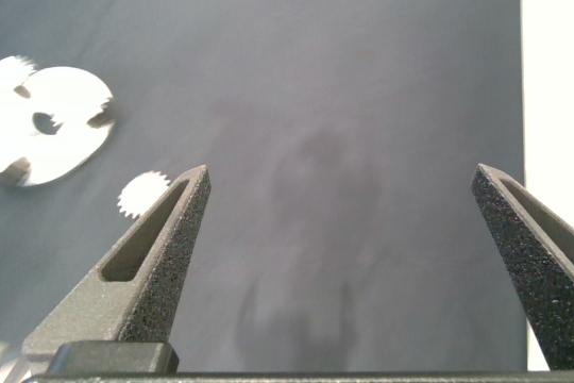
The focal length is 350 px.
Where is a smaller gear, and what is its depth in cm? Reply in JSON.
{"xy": [142, 190], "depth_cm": 41.1}
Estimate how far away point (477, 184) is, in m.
0.123
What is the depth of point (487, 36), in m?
0.521
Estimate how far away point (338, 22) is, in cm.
50.6
